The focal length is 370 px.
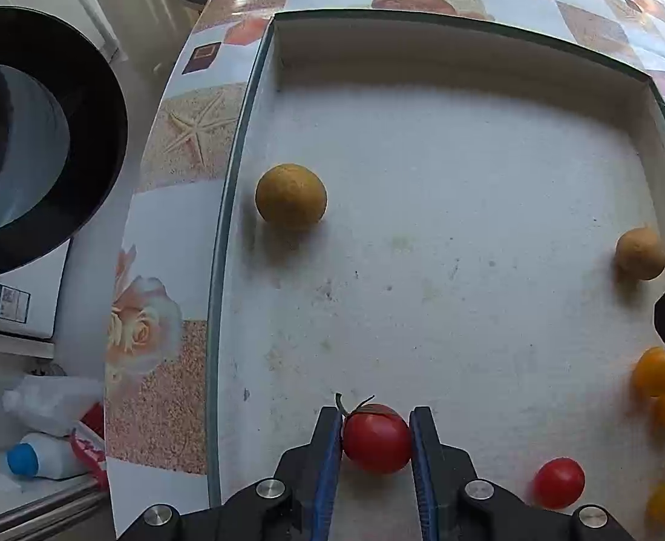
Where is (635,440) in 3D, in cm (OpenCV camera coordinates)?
(13.4, 7.2, 11.3)

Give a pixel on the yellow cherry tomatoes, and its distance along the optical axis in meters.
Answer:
(656,371), 0.106 meters

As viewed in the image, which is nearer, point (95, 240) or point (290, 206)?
point (290, 206)

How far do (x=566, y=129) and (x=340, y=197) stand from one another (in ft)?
0.41

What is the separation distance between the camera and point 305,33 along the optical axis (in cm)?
15.8

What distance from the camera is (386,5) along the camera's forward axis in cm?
19.6

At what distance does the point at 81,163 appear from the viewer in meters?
0.44

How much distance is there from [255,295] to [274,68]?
0.11m

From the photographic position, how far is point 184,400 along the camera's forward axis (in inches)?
5.42

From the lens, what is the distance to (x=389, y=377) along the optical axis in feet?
0.43

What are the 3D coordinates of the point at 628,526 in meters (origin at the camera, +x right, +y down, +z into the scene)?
(0.136, 0.115, 0.101)

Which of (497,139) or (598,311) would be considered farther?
(497,139)

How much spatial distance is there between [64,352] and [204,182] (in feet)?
2.73

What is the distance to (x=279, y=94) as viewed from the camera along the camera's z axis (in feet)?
0.57

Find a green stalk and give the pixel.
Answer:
(340, 406)

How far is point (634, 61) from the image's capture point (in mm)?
182

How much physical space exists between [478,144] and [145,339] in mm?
172

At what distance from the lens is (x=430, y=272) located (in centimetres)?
14.1

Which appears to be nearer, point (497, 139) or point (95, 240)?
point (497, 139)
